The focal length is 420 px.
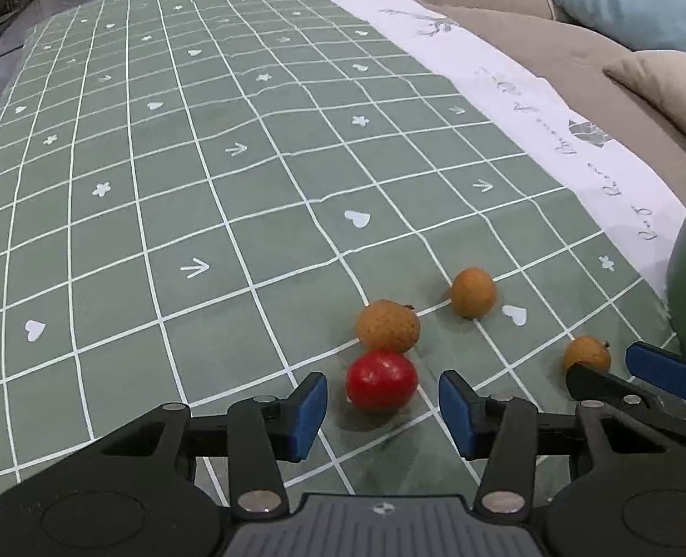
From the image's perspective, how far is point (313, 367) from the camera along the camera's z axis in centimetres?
18.2

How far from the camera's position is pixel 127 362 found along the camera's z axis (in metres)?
0.172

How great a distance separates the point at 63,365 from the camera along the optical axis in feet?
0.544

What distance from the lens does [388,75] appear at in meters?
0.358

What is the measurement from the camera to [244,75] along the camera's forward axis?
0.334m

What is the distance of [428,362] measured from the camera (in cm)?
18.8

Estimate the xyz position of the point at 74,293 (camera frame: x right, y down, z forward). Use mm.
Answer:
(-146, 7, 190)

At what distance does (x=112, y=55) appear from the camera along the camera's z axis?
14.17 inches

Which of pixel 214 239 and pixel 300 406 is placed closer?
pixel 300 406

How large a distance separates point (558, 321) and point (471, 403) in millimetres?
135

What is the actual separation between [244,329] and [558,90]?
447mm

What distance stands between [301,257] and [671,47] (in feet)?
2.938

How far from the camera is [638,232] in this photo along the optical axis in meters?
0.267

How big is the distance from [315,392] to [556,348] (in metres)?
0.142

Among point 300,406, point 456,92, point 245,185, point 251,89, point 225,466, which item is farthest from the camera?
point 456,92

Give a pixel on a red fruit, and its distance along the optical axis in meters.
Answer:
(381,381), 0.158 meters

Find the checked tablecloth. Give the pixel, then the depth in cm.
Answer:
(157,189), 24.0 cm

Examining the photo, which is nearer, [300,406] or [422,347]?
[300,406]

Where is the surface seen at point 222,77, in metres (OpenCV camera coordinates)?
(-0.112, -0.179, 0.330)
